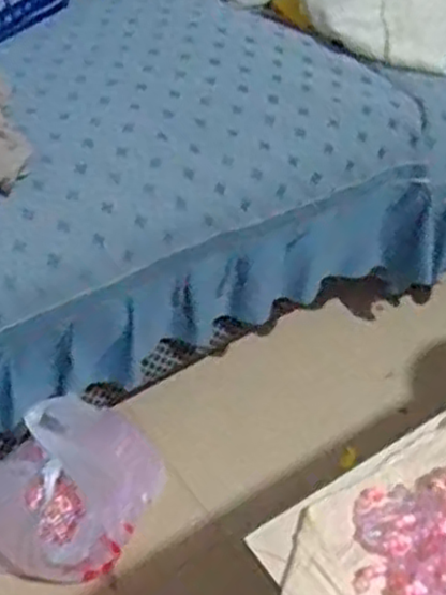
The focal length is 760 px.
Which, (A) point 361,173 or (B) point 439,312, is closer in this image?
(A) point 361,173

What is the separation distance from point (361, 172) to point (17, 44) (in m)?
0.551

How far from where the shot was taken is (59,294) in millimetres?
963

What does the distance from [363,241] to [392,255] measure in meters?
0.066

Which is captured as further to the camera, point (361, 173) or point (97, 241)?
point (361, 173)

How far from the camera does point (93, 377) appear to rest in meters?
1.111

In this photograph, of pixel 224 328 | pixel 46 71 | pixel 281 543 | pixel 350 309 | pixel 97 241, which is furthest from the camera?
pixel 350 309

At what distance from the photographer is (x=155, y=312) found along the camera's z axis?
1.095m

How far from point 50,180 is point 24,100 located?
177 millimetres

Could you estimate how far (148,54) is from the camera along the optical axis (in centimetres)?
113.8

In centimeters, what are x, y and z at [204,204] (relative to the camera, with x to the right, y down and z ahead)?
(-2.6, -12.3, 102.5)

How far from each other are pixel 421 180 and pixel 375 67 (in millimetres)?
202

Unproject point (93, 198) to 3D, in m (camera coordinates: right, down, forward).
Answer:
(-0.164, -0.124, 0.968)

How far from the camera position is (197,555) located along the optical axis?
3.638ft

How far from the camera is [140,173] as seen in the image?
1.004m

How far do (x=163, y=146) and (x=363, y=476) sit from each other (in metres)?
0.594

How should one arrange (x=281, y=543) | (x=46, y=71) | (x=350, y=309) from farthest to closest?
(x=350, y=309) > (x=46, y=71) > (x=281, y=543)

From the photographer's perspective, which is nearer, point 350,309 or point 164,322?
point 164,322

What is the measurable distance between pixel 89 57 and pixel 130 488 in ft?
2.081

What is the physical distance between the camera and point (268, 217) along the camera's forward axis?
1085 mm

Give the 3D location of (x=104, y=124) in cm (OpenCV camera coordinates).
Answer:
(-16.0, -23.0, 103.6)

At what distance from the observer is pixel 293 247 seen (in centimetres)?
115.2

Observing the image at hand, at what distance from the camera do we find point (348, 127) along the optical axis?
110.4 cm
